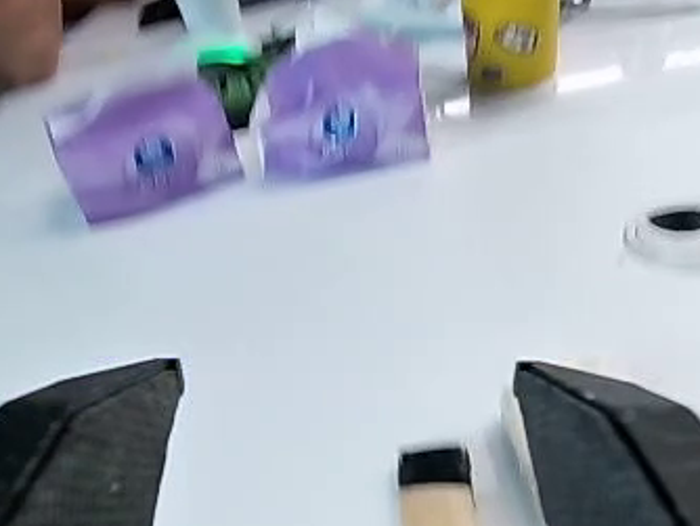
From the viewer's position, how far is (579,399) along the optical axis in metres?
0.076

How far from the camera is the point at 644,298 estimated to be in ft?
0.946

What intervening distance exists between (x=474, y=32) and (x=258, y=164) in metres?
0.195

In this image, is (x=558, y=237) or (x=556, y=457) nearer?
(x=556, y=457)

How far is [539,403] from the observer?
8.7 cm

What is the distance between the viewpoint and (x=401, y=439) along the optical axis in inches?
9.62

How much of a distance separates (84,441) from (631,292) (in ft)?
0.901

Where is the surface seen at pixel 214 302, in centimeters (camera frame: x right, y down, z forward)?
(-7.5, 2.2, 34.7)

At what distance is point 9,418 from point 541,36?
0.507 metres

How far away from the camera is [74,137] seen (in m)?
0.440

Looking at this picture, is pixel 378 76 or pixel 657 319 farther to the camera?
pixel 378 76

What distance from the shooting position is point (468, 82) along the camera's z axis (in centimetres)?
54.3

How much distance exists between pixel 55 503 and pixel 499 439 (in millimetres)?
200

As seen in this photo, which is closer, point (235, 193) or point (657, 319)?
point (657, 319)

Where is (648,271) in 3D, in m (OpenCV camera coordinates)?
(0.141, 0.005, 0.303)

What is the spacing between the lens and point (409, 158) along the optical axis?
0.449 metres

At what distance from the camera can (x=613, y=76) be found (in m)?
0.503

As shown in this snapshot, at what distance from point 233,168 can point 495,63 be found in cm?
22.0

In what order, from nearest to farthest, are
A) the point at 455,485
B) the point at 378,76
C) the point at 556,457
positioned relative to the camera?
1. the point at 556,457
2. the point at 455,485
3. the point at 378,76

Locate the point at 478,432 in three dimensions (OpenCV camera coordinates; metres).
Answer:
(0.050, 0.066, 0.240)

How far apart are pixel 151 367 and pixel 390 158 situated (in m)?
0.371

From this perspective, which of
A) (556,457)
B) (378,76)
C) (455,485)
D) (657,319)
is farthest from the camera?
(378,76)

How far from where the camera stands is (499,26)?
500 millimetres
